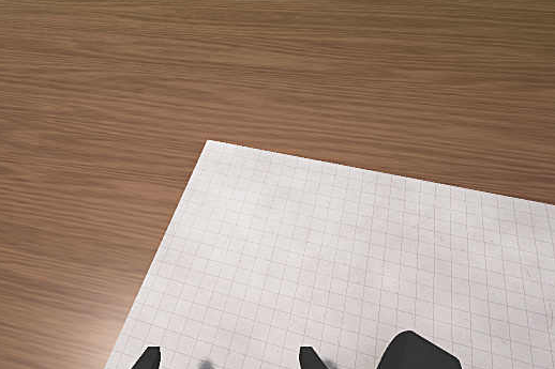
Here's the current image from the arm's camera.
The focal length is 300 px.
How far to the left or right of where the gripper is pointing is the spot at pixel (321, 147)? right 7.7 cm
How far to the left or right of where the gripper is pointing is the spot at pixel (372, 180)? right 11.0 cm
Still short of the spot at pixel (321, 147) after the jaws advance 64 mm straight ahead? yes
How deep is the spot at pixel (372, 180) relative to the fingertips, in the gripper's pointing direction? 12.0 cm
